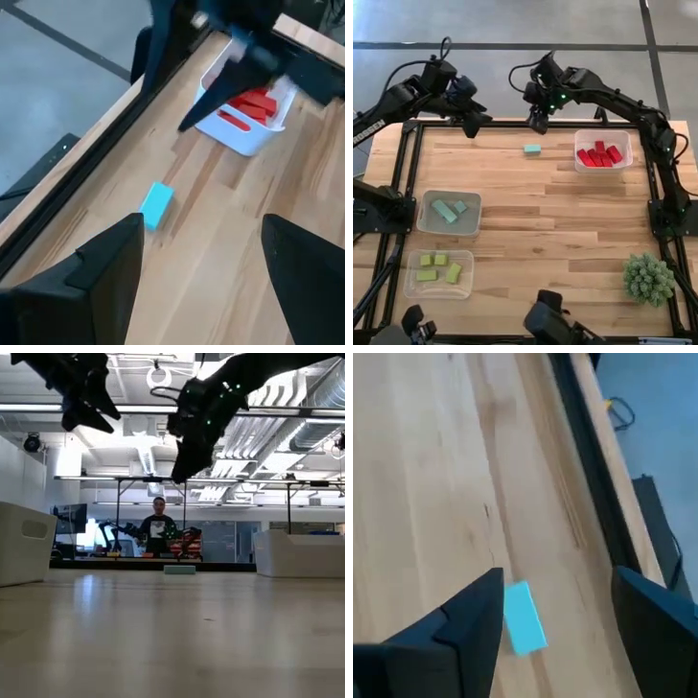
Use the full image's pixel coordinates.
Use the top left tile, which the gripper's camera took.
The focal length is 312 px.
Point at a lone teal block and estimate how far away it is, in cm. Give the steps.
Pixel: (157, 203)
Opposite edges: (143, 201), (166, 211)
Apparent size = sqrt((166 - 143)^2 + (211 - 201)^2) = 25 px
Real size: about 3.1 cm
Depth = focal length * real size / apparent size = 312 * 3.1 / 25 = 38.7 cm
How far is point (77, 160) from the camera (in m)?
0.411
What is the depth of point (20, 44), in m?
1.662
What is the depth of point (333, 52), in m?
0.704
